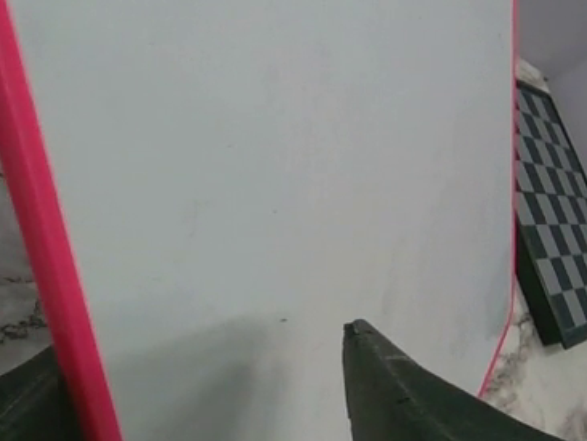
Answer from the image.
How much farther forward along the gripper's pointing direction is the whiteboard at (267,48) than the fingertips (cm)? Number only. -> 5.6
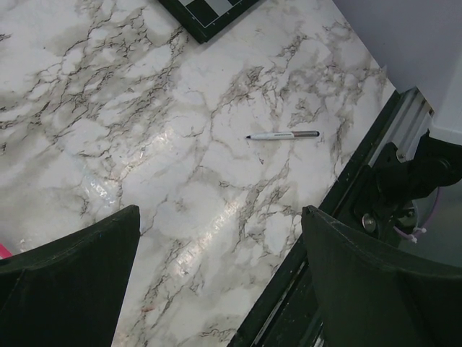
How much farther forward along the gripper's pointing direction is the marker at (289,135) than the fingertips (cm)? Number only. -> 22.5
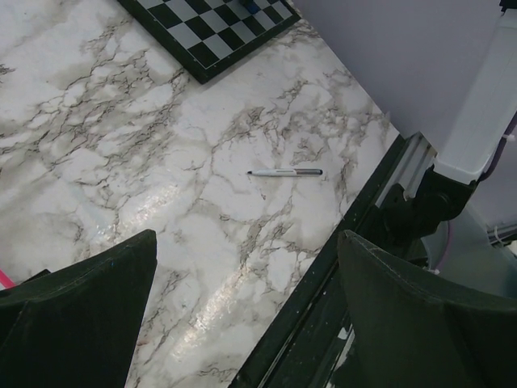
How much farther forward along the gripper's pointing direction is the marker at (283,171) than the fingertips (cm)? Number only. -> 23.0
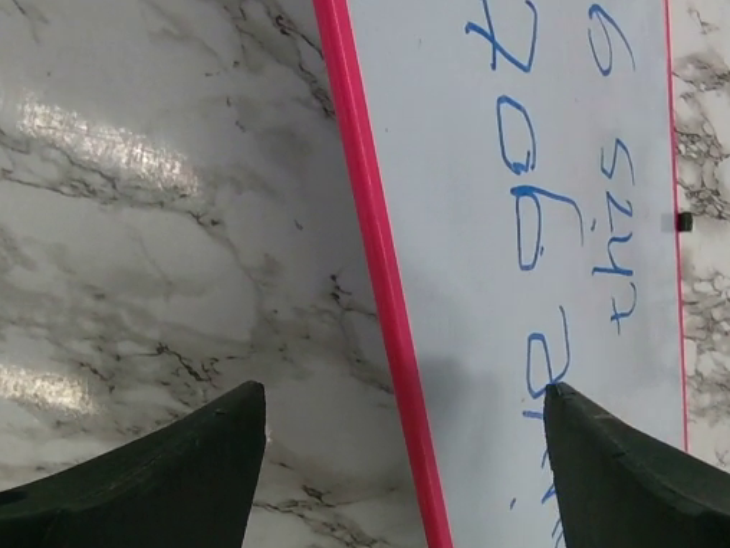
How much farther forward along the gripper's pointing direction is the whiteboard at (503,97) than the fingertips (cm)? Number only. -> 8.8
